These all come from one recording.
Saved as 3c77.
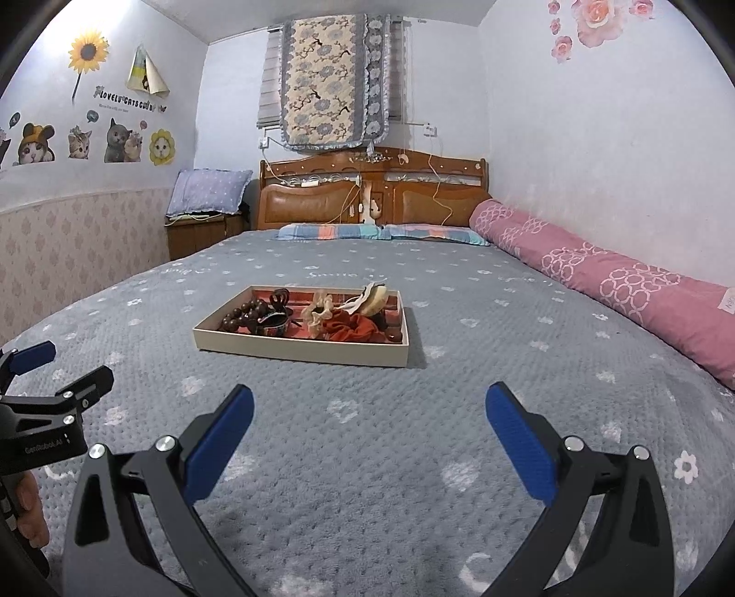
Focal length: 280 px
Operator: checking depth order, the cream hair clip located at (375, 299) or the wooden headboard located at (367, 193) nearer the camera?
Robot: cream hair clip
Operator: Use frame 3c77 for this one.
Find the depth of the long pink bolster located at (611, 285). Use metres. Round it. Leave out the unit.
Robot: 0.58
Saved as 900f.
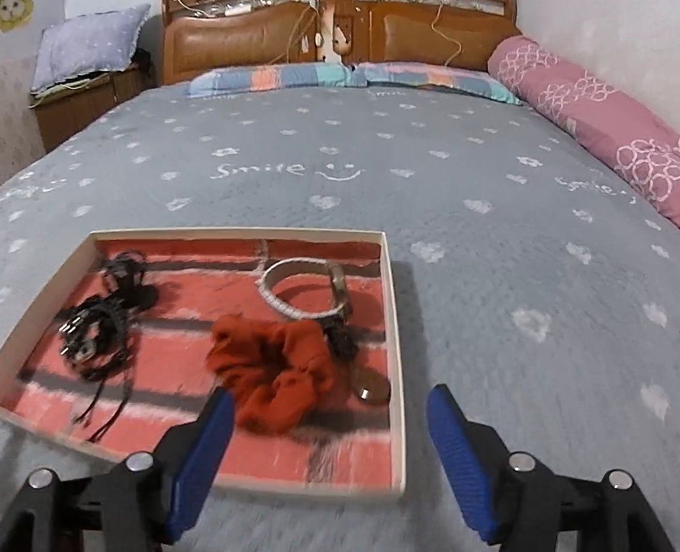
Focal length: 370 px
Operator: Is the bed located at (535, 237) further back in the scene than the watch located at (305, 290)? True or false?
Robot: True
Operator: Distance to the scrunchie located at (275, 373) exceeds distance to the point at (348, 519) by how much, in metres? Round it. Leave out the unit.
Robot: 0.05
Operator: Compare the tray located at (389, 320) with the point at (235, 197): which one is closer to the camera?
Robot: tray located at (389, 320)
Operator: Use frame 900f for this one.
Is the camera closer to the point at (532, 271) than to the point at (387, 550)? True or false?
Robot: False
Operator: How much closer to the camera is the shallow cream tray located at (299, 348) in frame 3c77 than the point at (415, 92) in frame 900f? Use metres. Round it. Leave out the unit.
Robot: 0.77
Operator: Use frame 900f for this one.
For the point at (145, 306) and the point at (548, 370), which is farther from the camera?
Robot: point at (145, 306)
